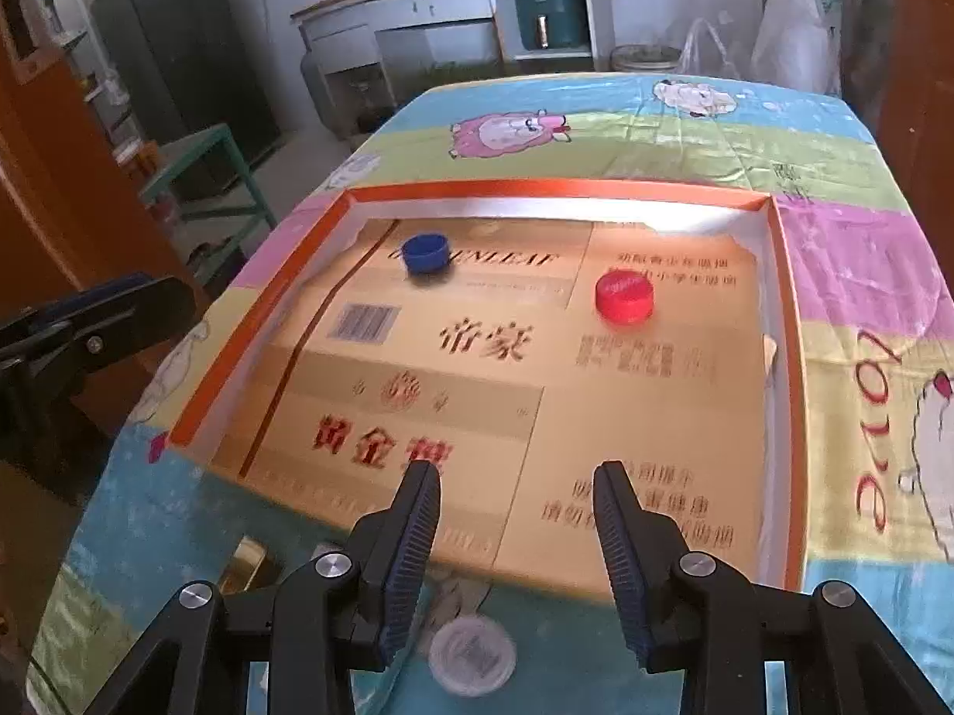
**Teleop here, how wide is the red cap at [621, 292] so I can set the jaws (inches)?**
A gripper closing on the red cap at [621, 292] needs an opening of about 1.2 inches.

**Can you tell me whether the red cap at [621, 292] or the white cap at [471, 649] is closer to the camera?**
Of the red cap at [621, 292] and the white cap at [471, 649], nearest the camera position is the white cap.

